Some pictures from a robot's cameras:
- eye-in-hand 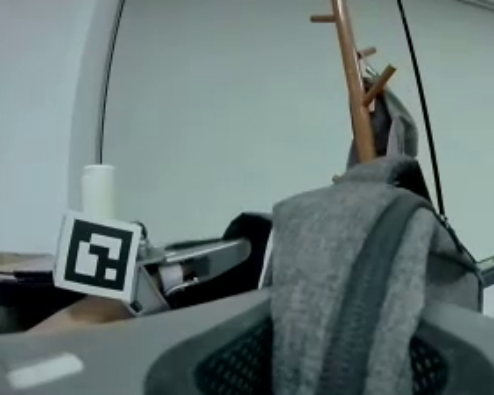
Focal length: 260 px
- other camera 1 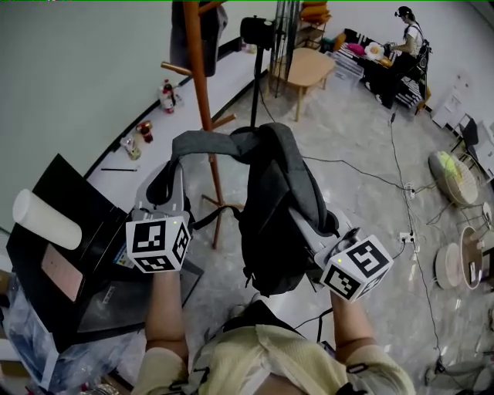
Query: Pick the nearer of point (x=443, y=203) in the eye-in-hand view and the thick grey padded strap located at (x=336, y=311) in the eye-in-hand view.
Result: Between the thick grey padded strap located at (x=336, y=311) in the eye-in-hand view and point (x=443, y=203) in the eye-in-hand view, the nearer to the camera turns out to be the thick grey padded strap located at (x=336, y=311) in the eye-in-hand view.
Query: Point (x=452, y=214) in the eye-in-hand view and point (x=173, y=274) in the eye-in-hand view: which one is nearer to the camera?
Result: Of point (x=452, y=214) in the eye-in-hand view and point (x=173, y=274) in the eye-in-hand view, the camera is closer to point (x=173, y=274) in the eye-in-hand view.
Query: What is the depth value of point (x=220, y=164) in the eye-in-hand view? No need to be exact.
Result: Judging by eye, point (x=220, y=164) in the eye-in-hand view is 1.3m from the camera.
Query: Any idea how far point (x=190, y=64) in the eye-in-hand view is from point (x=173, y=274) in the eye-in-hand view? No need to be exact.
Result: The distance of point (x=190, y=64) in the eye-in-hand view from point (x=173, y=274) in the eye-in-hand view is about 1.3m.
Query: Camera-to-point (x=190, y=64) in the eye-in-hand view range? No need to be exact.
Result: Point (x=190, y=64) in the eye-in-hand view is at a depth of 1.3m.
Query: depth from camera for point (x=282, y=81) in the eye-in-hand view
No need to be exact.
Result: Point (x=282, y=81) in the eye-in-hand view is at a depth of 1.3m.
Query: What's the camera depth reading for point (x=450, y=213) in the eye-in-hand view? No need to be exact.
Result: Relative to the camera, point (x=450, y=213) in the eye-in-hand view sits at a depth of 1.2m.
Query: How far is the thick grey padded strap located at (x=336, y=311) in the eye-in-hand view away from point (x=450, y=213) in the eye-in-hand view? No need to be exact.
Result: The thick grey padded strap located at (x=336, y=311) in the eye-in-hand view and point (x=450, y=213) in the eye-in-hand view are 1.6m apart.
